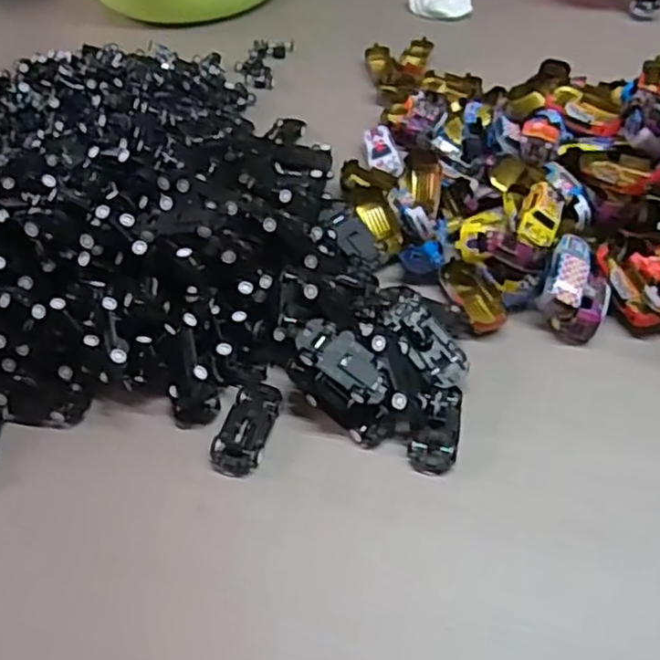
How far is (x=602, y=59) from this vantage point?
0.829 metres

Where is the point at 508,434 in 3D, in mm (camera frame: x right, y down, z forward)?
(112, 66, 447)

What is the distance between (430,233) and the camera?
518mm

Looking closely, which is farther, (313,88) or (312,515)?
(313,88)

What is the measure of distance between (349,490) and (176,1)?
669 mm

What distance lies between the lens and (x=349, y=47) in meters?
0.787

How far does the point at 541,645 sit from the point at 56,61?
2.202ft

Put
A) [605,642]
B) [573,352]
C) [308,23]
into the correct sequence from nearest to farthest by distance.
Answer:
[605,642] < [573,352] < [308,23]

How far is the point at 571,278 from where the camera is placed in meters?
0.488

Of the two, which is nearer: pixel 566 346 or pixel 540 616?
pixel 540 616

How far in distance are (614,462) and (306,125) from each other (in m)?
0.413

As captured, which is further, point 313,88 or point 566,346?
point 313,88

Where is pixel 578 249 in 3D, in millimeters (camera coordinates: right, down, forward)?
(176, -57, 504)

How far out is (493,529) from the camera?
41.0 cm

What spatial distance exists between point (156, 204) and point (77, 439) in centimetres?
16.7

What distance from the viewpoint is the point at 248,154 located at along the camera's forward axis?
543 millimetres

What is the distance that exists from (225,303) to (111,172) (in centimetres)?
13.9

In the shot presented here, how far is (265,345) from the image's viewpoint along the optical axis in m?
0.473

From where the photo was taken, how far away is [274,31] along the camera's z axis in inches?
32.09

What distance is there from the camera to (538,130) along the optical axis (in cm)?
57.3

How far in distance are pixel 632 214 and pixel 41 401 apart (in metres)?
0.437

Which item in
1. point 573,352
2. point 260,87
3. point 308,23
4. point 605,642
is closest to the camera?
point 605,642

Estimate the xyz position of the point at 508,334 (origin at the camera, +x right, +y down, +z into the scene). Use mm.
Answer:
(125, 3, 498)
